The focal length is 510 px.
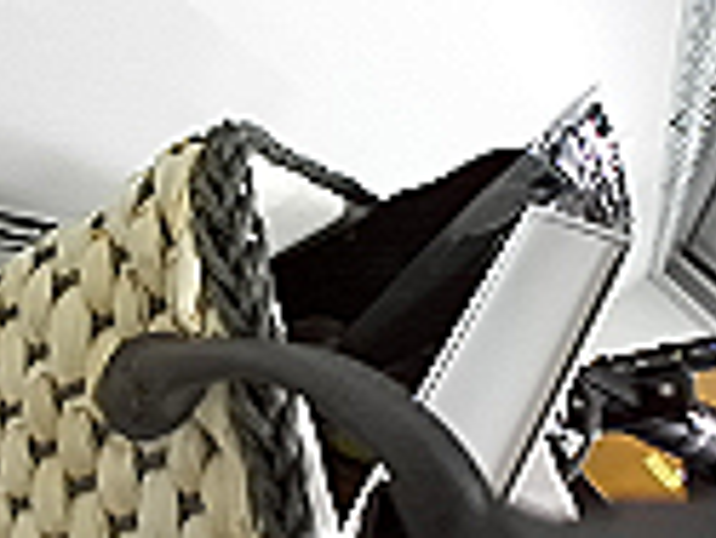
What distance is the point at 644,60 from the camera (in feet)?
3.451

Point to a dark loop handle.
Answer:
[272,369]

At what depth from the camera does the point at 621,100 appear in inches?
44.77

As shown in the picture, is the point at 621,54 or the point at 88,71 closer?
the point at 88,71

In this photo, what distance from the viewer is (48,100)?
0.431 m

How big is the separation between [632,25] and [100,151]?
0.898m

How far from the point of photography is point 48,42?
1.302 feet

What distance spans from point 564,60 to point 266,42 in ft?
1.882

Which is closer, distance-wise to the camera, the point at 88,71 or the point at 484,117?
the point at 88,71

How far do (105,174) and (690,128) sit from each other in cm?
148.8

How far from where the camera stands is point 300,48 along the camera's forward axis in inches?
21.70

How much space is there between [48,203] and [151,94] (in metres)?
0.154

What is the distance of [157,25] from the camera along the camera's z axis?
43.6cm

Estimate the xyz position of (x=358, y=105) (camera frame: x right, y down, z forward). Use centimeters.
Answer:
(-0.1, -21.2, 67.5)

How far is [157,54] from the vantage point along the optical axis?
1.497 feet

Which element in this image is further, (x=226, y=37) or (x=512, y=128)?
(x=512, y=128)

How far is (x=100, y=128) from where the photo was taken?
0.480m

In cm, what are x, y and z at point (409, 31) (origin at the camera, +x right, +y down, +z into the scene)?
(6.0, -28.3, 62.3)
